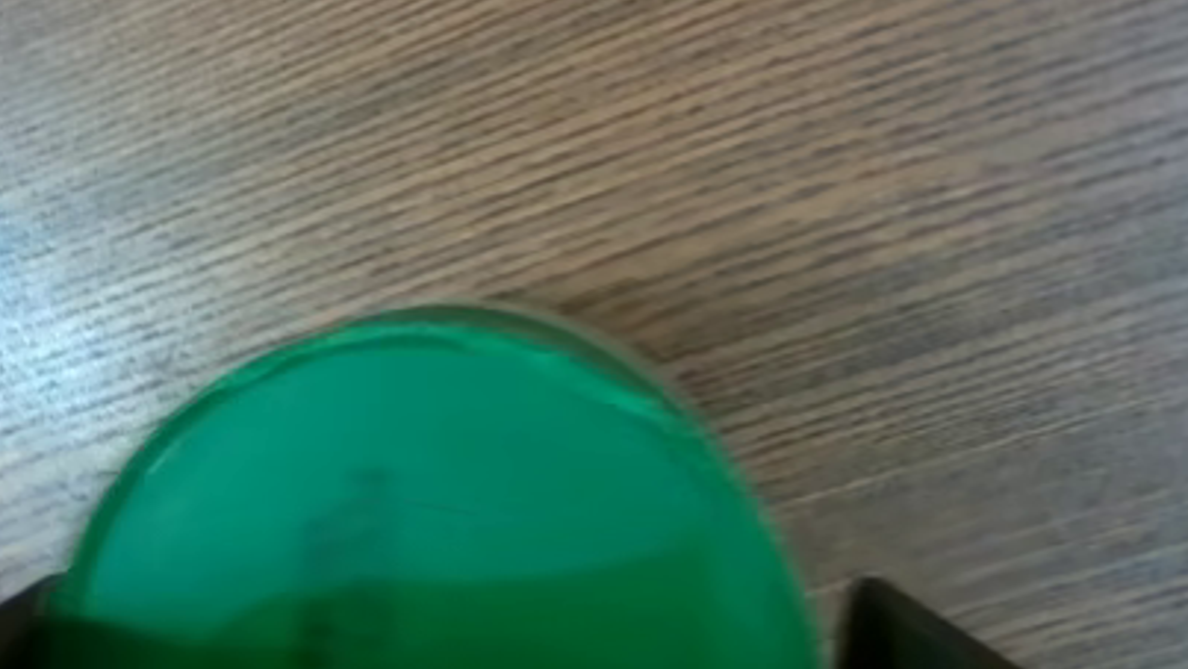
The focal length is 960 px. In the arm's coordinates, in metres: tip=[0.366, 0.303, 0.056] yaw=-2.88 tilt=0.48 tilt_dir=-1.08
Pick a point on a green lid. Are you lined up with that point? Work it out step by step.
Green lid: pixel (425, 593)
Going straight down, the gripper lands at: (463, 622)
Gap right in the image: about -0.001 m
Gap up in the image: about 0.008 m
Image right, in the arm's axes = (cos(yaw), sin(yaw)) = (cos(-2.88), sin(-2.88)) = (-0.966, -0.259)
Image up, in the arm's axes = (-sin(yaw), cos(yaw)) = (0.259, -0.966)
Move = gap right * image right + gap up * image up = -0.001 * (-0.966, -0.259) + 0.008 * (0.259, -0.966) = (0.003, -0.007) m
New position = tip + move = (0.366, 0.303) + (0.003, -0.007) = (0.369, 0.296) m
Length of the move = sqrt(0.003^2 + (-0.007)^2) = 0.008 m
Lined up (within 0.02 m)? 0.008 < 0.02, so yes
